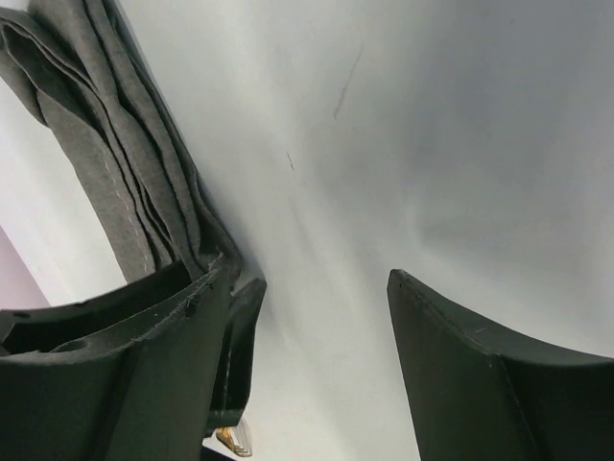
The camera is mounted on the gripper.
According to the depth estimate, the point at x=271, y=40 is 182 mm from the camera.
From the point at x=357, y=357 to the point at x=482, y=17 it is 190 mm.
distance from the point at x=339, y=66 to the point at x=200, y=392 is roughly 140 mm
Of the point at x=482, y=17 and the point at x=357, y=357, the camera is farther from the point at x=357, y=357.
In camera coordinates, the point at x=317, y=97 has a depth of 180 mm.
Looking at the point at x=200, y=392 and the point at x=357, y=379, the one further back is the point at x=357, y=379.
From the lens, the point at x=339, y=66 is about 166 mm away.
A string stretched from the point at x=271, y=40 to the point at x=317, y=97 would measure 37 mm.
